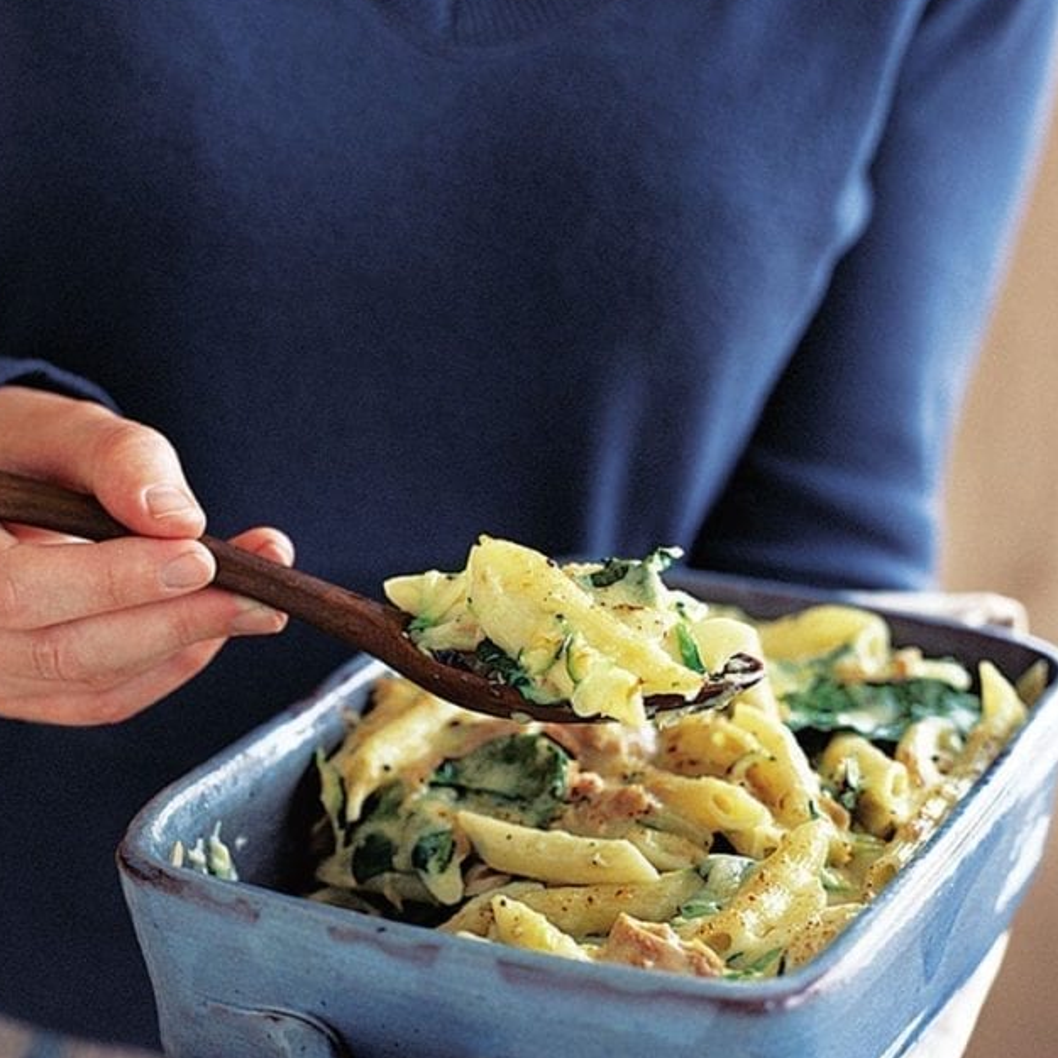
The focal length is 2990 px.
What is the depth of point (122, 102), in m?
1.044
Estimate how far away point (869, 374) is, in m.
1.206
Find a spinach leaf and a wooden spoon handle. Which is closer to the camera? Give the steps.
Spinach leaf: at (877, 706), depth: about 101.0 cm
Wooden spoon handle: at (92, 523), depth: about 91.3 cm
Compare the depths: 91.3 < 101.0
Closer to the camera: wooden spoon handle
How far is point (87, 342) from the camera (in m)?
1.101
